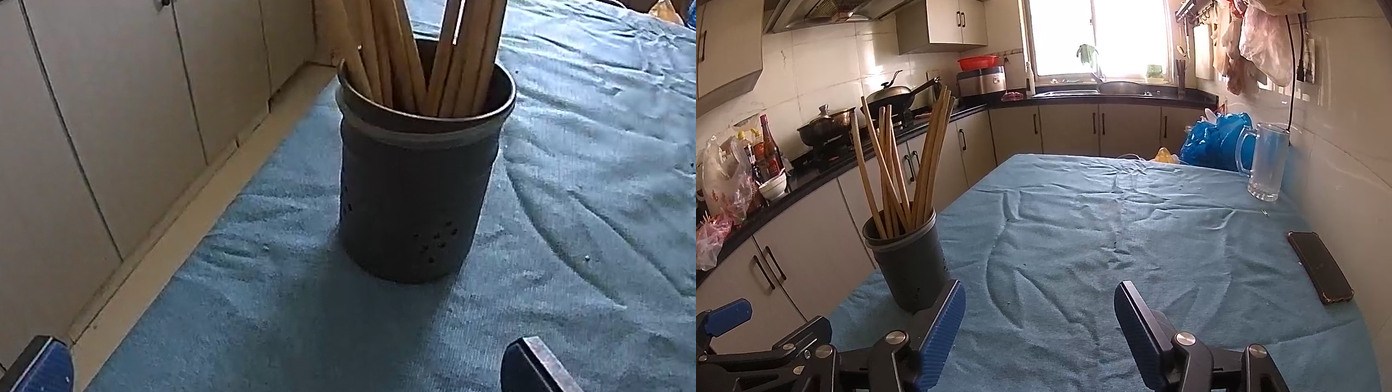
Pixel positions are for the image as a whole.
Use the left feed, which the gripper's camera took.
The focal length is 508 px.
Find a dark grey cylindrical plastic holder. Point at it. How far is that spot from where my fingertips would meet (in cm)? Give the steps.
Where the fingertips would meet: at (287, 325), depth ≈ 13.1 cm
Dark grey cylindrical plastic holder: at (417, 186), depth ≈ 21.3 cm
Ahead = object depth - fingertip depth = 21.3 - 13.1 = 8.2 cm
Right of the fingertips ≈ 5.6 cm
Down from the fingertips ≈ -3.7 cm
Distance = √(ahead² + right² + down²) = √(8.2² + 5.6² + (-3.7)²) = 10.6 cm
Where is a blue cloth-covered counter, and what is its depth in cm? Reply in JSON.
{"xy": [665, 170], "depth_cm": 30.6}
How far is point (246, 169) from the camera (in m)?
1.488
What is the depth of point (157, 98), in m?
1.149
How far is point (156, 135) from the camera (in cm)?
118.3
